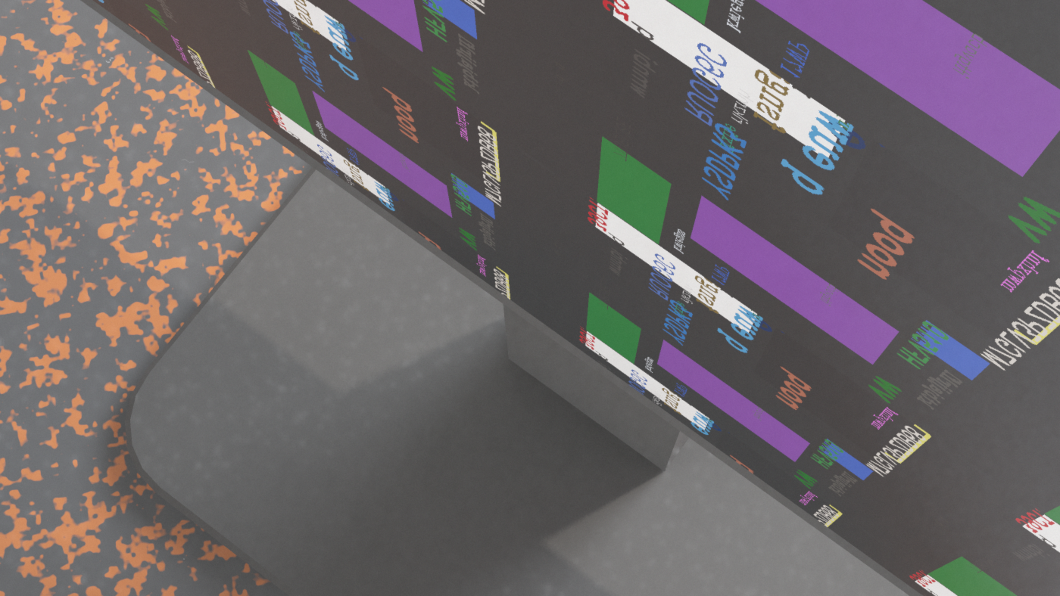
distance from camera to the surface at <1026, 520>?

approx. 27.0 centimeters

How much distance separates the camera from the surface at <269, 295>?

approx. 50.3 centimeters

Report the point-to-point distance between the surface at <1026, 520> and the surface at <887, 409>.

approx. 2.8 centimeters

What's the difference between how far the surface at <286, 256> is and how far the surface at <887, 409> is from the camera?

approx. 23.8 centimeters

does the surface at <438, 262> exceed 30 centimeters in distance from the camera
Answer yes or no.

yes

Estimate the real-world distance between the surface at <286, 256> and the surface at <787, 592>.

approx. 17.3 centimeters

